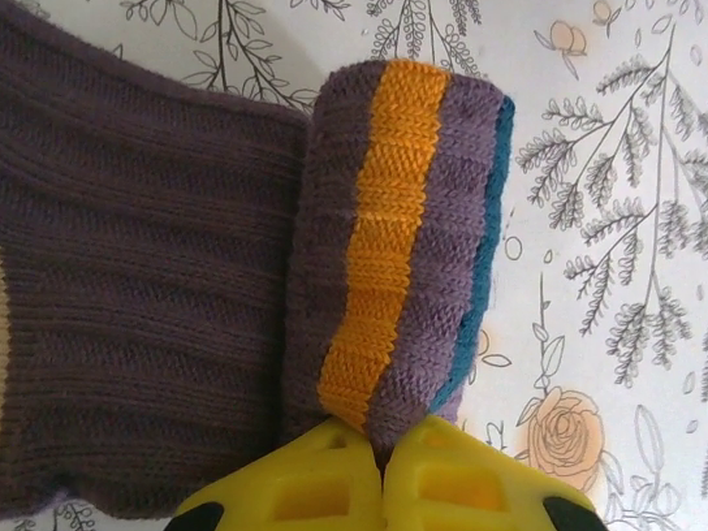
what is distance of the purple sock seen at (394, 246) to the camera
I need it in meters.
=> about 0.079 m
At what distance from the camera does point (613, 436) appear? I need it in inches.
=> about 5.6 in
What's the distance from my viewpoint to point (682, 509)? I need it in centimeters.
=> about 14.8 cm
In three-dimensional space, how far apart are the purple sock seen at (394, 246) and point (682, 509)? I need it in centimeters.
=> about 13.8 cm
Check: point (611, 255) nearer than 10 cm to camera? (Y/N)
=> N
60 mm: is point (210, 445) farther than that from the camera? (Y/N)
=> Y
